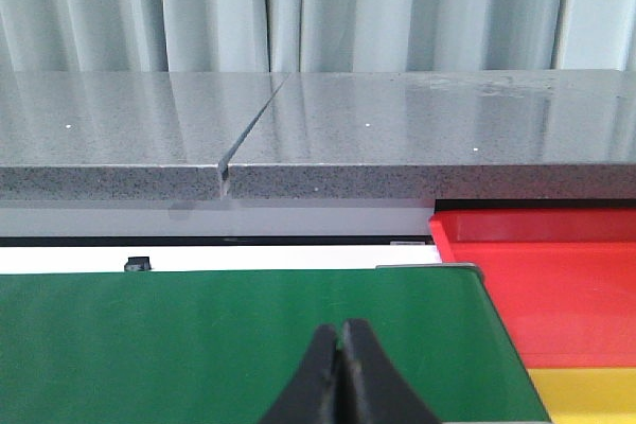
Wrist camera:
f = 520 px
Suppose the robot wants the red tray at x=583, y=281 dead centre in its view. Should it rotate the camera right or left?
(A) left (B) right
B
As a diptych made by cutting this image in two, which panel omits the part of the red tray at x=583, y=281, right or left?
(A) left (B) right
A
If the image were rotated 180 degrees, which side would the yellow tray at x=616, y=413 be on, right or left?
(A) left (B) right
A
